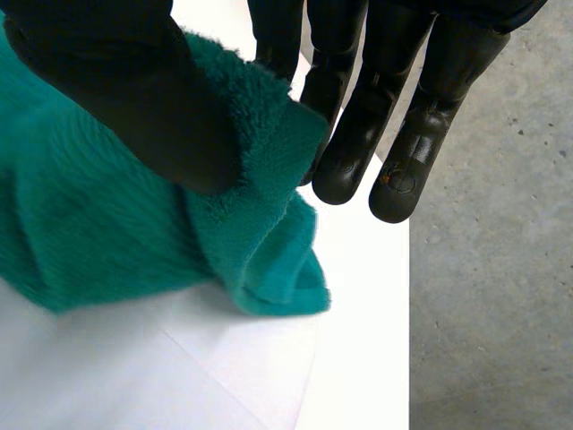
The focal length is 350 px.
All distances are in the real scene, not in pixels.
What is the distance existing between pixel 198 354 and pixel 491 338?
79.6 centimetres

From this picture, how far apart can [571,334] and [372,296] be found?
24.59 inches

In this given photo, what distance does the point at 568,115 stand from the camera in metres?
0.536

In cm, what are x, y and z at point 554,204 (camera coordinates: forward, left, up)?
(60.1, -46.7, 1.3)

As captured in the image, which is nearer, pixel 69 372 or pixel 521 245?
pixel 69 372

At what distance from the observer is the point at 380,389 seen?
0.974ft

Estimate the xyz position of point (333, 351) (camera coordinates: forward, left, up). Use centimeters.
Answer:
(26.6, -3.8, -10.6)

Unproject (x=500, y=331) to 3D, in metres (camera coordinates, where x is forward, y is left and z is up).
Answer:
(0.750, -0.467, -0.255)

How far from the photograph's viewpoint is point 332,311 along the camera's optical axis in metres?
0.288

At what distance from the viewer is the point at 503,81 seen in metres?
0.541

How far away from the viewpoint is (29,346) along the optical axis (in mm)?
130

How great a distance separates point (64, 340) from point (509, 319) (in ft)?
2.730

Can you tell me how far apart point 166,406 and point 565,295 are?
78.8cm

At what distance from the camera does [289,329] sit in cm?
23.8

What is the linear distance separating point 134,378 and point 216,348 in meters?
0.046

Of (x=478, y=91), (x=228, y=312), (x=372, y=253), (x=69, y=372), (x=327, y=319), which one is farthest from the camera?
(x=478, y=91)

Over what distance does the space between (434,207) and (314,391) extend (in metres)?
0.527

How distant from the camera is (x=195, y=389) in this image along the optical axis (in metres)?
0.169

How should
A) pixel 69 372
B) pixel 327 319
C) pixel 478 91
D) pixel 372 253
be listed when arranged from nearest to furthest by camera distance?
pixel 69 372 < pixel 327 319 < pixel 372 253 < pixel 478 91

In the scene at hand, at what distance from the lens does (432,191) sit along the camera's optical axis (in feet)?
2.153

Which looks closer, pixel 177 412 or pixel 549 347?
pixel 177 412

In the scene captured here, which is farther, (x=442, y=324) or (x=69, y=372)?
(x=442, y=324)

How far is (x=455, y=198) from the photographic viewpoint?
649 mm
